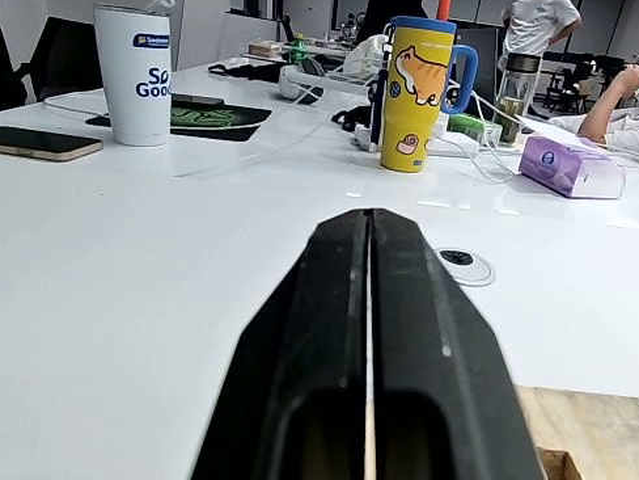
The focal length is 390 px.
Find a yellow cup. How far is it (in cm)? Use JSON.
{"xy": [423, 57], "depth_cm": 52.8}
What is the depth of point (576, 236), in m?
0.442
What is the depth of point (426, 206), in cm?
46.7
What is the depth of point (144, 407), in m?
0.184
